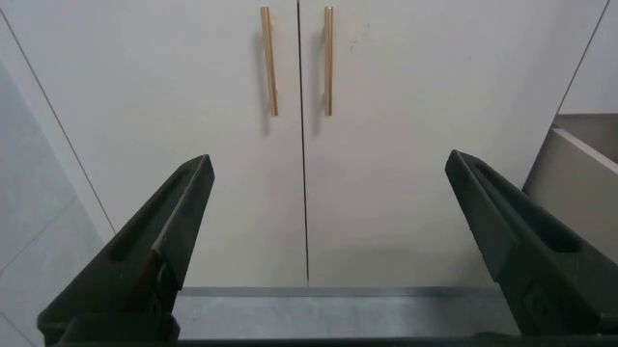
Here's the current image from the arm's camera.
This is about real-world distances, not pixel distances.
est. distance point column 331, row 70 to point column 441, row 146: 239 mm.
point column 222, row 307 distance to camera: 838 mm.
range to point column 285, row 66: 457 mm.
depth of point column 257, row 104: 492 mm.
